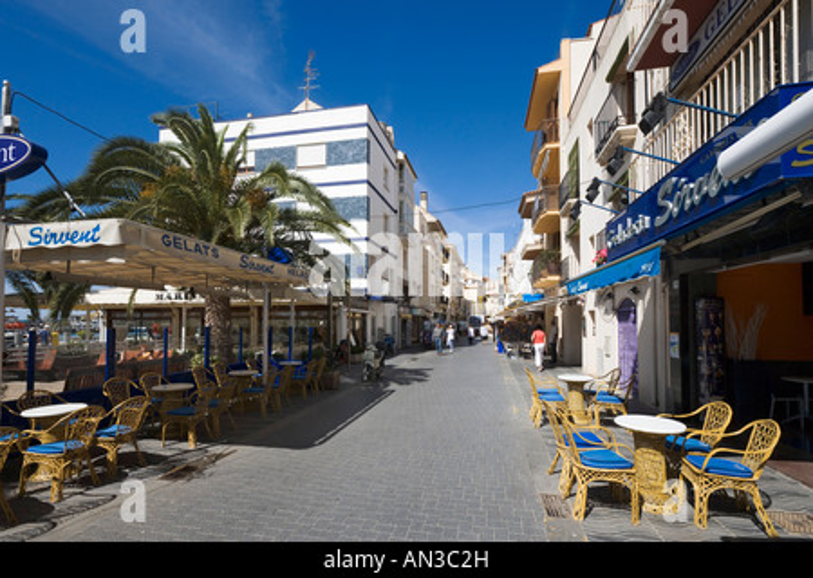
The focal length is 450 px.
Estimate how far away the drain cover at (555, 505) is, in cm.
473.0
